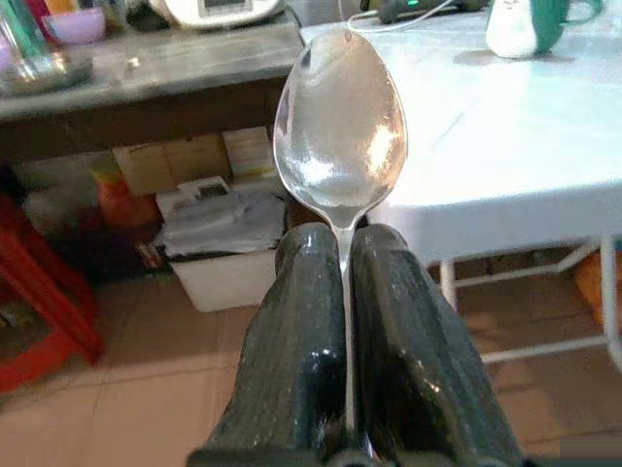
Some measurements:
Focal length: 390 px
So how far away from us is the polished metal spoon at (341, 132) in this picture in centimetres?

Roughly 11.5 cm.

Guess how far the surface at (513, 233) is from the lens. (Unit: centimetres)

Roughly 23.4 cm.

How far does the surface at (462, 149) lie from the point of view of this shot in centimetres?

Roughly 27.6 cm.

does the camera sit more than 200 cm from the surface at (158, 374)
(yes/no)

No.

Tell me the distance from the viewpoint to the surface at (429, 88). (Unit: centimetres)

Roughly 40.6 cm.

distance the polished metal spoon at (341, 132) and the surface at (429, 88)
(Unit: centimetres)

Roughly 33.3 cm.

